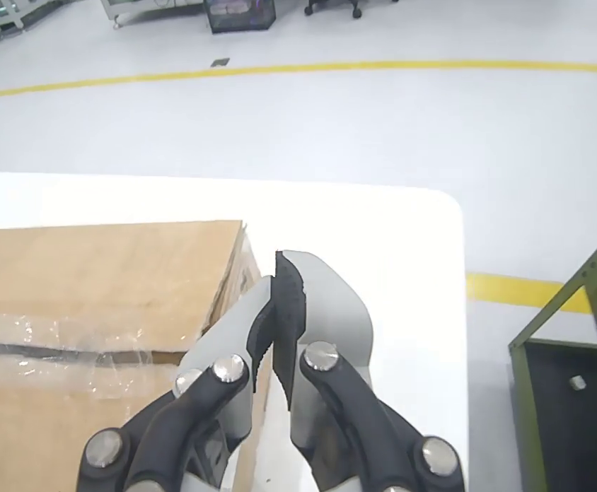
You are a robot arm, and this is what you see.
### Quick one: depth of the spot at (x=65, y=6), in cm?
389.3 centimeters

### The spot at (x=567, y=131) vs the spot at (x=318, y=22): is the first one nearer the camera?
yes

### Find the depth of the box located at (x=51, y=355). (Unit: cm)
20.0 centimeters

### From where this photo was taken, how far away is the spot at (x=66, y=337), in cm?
20.7 centimeters

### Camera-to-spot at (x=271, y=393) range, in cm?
33.2 centimeters

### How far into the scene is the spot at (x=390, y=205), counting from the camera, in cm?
47.7 centimeters

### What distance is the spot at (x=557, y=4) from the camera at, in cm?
240.7 centimeters

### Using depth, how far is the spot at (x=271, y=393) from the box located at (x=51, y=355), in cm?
20.2 centimeters

